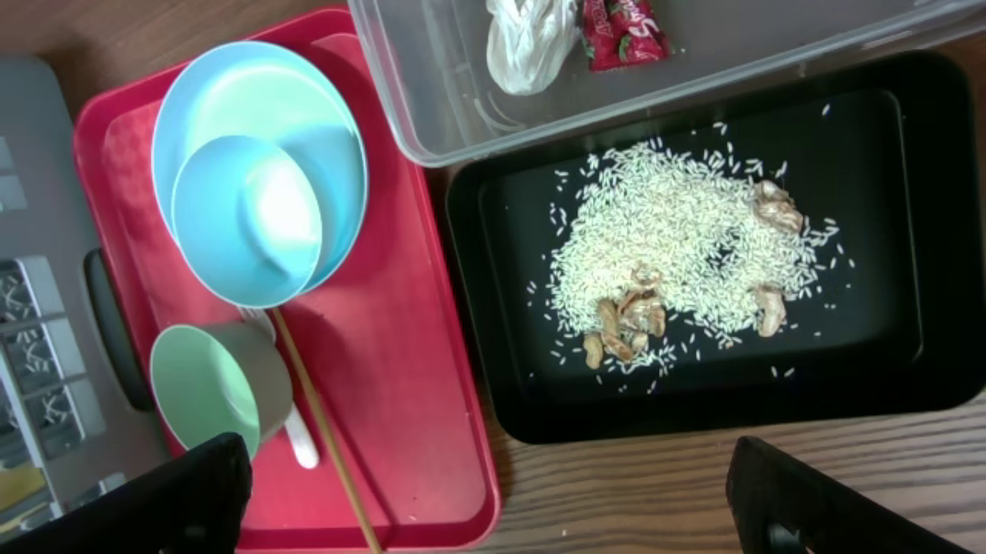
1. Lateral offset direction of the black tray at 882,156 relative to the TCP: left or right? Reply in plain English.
The black tray at 882,156 is positioned to the gripper's right.
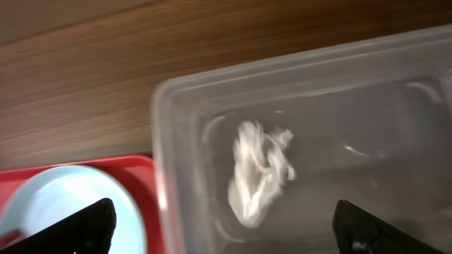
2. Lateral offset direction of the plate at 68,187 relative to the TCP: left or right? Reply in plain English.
The plate at 68,187 is positioned to the gripper's left.
